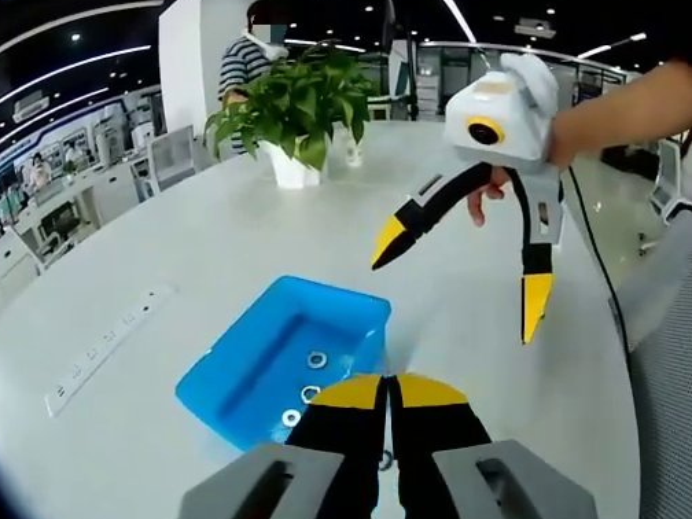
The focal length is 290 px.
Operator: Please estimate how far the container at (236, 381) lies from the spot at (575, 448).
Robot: 30.0 centimeters.
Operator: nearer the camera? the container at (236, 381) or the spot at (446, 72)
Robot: The container at (236, 381).
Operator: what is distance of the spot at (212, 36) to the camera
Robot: 214.3 centimeters.
